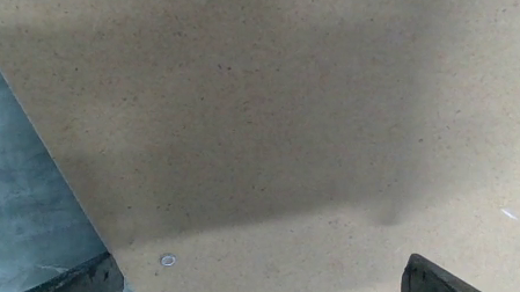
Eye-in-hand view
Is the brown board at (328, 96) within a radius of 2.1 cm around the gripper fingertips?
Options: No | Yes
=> No
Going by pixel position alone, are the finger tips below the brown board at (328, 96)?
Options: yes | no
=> yes
